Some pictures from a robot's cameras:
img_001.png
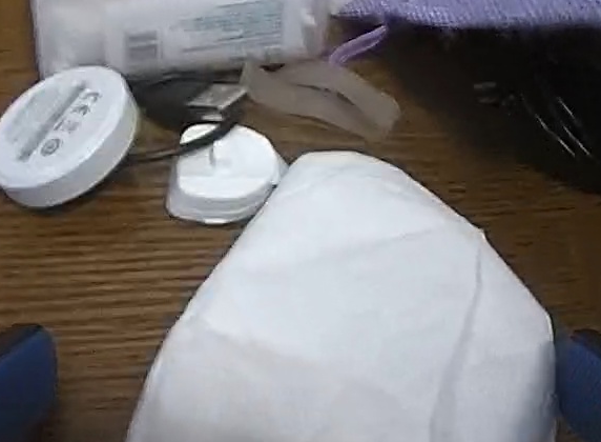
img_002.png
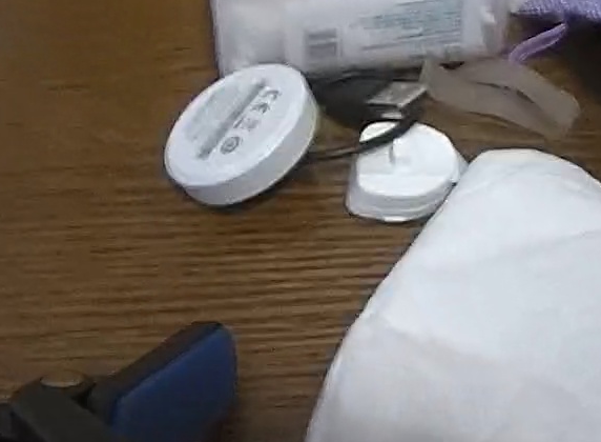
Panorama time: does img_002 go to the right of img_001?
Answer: No
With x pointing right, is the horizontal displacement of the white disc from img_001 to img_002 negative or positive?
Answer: Positive
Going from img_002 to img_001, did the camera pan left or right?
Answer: Right
